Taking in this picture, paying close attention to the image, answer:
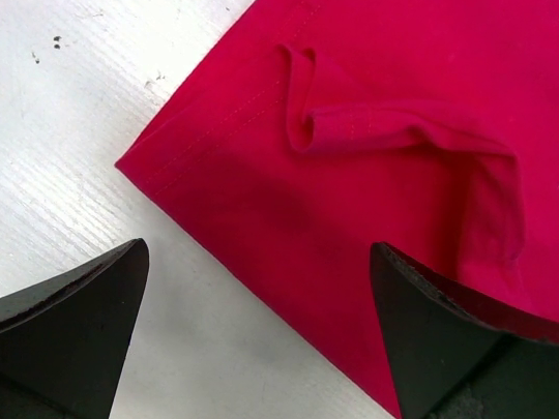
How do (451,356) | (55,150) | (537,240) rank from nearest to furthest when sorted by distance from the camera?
(451,356) → (55,150) → (537,240)

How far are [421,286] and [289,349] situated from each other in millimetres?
104

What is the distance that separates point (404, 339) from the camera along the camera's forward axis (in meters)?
0.112

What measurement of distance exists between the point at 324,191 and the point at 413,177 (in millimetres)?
41

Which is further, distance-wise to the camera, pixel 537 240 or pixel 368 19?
pixel 537 240

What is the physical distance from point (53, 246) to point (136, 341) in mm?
54

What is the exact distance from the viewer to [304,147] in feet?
0.555

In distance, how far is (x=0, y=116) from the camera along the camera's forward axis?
16.1 cm

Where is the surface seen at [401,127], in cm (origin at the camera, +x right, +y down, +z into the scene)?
(4.7, -3.2, 15.8)

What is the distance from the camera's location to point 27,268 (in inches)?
6.67

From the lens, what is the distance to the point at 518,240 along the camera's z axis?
172 mm

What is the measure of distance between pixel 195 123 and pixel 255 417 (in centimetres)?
13.7

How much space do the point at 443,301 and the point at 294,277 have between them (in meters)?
0.098

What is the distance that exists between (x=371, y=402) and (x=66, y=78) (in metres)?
0.200

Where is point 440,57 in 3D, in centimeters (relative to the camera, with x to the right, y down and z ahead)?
(7.2, -6.8, 18.1)

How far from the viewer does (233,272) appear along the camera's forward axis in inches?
7.07

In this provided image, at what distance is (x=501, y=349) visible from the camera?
0.065 metres

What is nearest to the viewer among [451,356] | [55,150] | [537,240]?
[451,356]

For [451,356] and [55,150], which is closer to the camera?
[451,356]

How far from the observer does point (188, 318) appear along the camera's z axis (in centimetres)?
18.1

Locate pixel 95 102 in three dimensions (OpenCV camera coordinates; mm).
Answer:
(-76, -44, 165)

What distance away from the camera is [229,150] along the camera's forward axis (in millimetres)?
172
